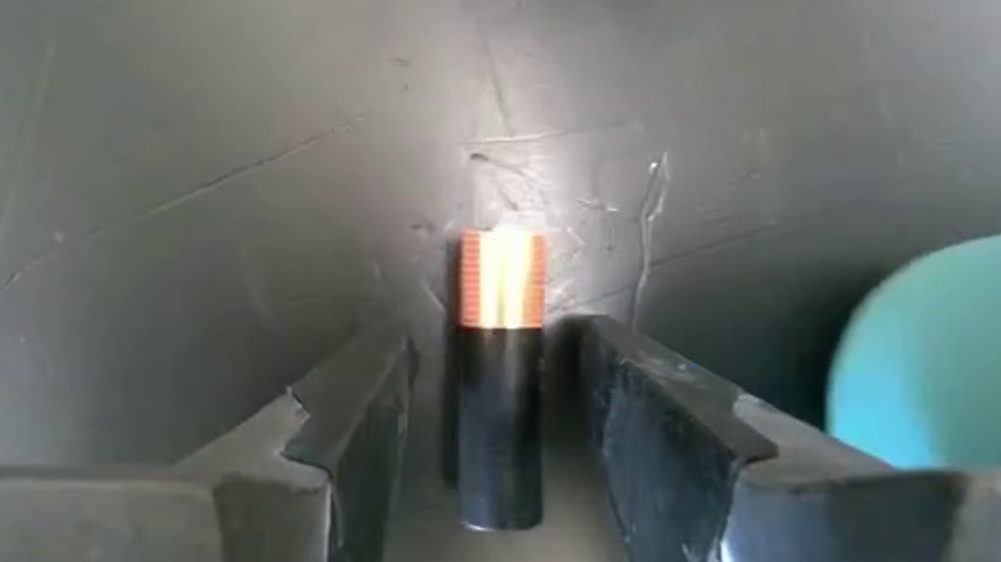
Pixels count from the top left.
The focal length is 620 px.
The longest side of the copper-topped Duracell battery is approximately 4.6 cm.
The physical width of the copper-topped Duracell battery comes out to 1.2 cm.
